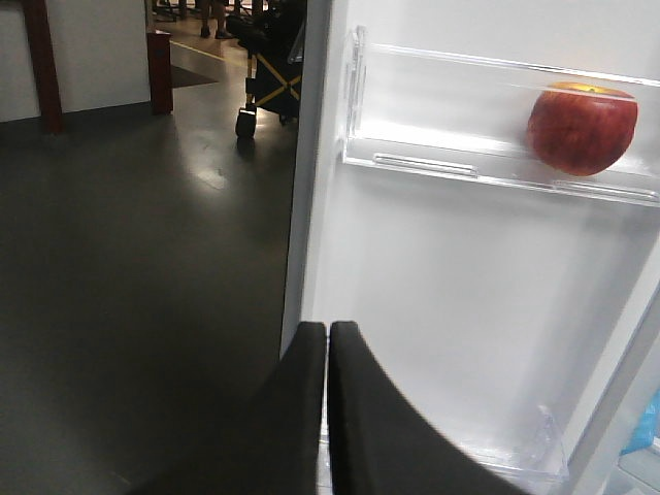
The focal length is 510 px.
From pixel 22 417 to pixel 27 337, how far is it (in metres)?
0.352

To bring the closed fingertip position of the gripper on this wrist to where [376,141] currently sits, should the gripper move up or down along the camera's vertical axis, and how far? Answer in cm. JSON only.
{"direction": "up", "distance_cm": 10.0}

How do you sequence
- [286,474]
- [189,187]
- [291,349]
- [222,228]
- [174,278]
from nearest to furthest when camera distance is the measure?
[286,474] < [291,349] < [174,278] < [222,228] < [189,187]

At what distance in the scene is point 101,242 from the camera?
228.0 cm

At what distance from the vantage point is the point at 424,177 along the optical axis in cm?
45.7

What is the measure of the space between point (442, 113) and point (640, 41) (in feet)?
0.495

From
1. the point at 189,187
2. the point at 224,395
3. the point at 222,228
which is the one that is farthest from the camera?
the point at 189,187

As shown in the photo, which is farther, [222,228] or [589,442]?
[222,228]

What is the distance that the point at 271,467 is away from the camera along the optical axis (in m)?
0.064

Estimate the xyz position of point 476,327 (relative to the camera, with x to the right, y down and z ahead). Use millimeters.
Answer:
(152, 98, 535)

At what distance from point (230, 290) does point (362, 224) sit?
65.71 inches

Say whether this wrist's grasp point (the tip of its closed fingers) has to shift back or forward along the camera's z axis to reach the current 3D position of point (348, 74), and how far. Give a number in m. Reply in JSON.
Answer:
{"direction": "forward", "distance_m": 0.262}

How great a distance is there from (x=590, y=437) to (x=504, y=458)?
10.7cm

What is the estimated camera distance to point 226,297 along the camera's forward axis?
202.7cm

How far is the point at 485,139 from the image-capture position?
421 mm

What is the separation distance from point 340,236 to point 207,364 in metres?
1.368

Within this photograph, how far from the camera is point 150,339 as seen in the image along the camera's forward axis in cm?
178.2

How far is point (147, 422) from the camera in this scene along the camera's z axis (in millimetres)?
1496

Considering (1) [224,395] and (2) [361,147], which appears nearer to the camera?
(2) [361,147]

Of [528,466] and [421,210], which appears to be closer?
[421,210]

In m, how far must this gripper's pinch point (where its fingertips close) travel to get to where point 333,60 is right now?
0.297

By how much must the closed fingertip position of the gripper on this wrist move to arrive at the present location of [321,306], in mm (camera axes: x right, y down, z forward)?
(-9, 45, 401)

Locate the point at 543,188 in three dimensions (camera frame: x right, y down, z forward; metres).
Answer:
(0.154, -0.032, 0.372)

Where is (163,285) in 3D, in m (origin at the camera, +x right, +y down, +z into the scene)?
(-0.664, 0.209, 2.056)

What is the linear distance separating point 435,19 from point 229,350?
156.4 cm

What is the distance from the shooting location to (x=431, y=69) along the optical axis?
405mm

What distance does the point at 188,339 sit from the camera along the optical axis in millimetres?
1801
